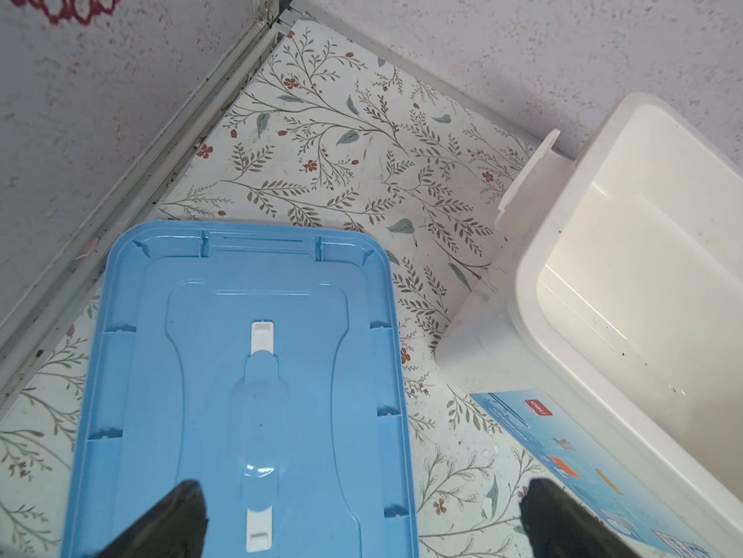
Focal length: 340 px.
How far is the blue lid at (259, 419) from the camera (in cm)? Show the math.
True size ≈ 25.0 cm
Opposite edges: (82, 412), (406, 425)
Apparent size = √((406 − 82)² + (425 − 412)²) = 324 px
Depth = focal length × true size ÷ apparent size = 340 × 25.0 ÷ 324 = 26.2 cm
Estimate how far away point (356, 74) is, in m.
0.43
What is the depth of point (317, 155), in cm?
38.0
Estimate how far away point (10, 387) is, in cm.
27.0
